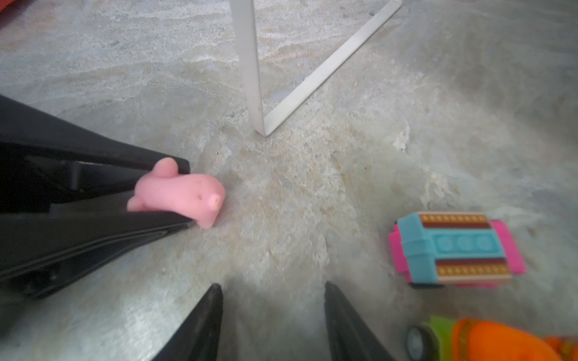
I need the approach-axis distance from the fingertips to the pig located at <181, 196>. 0.7 in ahead.
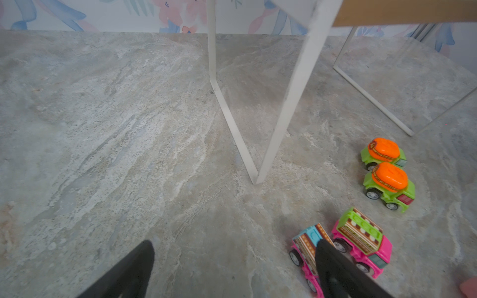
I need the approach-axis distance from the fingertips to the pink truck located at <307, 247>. 1.1 in ahead.
